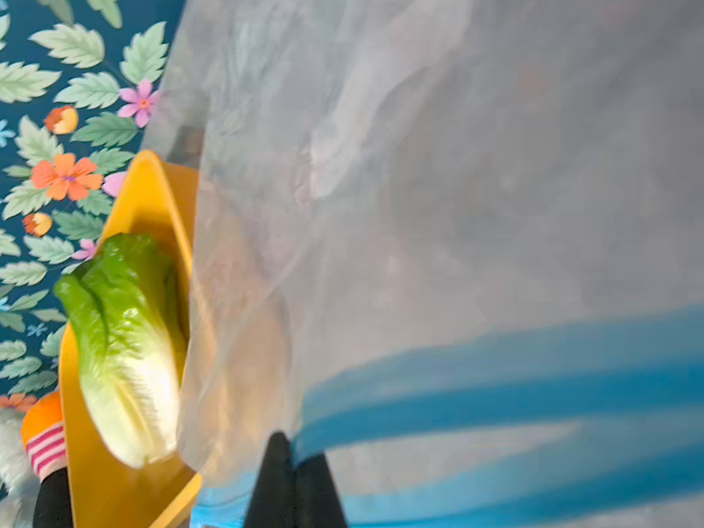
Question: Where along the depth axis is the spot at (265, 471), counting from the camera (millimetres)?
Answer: 83 mm.

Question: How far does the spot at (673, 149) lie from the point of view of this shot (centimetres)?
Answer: 17.5 cm.

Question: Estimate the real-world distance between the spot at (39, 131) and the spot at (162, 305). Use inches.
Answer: 11.0 in.

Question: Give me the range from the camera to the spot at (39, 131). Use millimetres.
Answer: 453 mm.

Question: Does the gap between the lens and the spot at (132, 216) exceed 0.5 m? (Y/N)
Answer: N.

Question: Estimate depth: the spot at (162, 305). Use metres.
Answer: 0.366 m.

